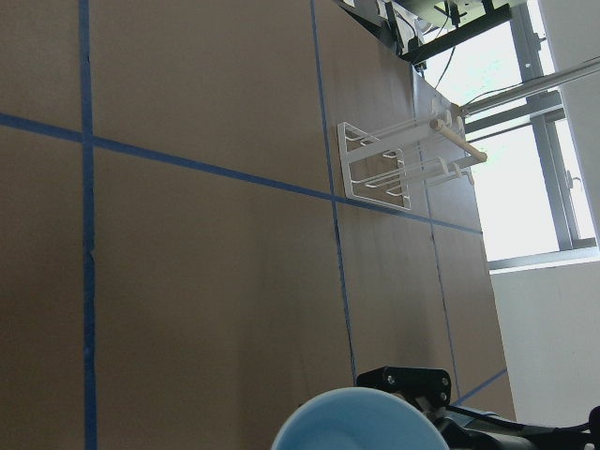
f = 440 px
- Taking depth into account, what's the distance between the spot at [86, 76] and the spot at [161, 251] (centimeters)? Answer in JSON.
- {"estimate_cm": 17.8}
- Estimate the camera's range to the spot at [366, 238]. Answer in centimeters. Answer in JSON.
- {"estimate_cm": 76.0}
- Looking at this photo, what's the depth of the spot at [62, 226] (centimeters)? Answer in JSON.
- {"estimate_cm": 36.3}
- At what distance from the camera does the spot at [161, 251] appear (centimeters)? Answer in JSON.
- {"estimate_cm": 43.3}
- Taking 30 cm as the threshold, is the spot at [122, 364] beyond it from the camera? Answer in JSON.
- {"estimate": true}
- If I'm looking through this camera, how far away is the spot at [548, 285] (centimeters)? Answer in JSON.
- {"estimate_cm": 222.9}
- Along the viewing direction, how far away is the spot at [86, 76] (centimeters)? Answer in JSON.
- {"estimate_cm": 40.5}
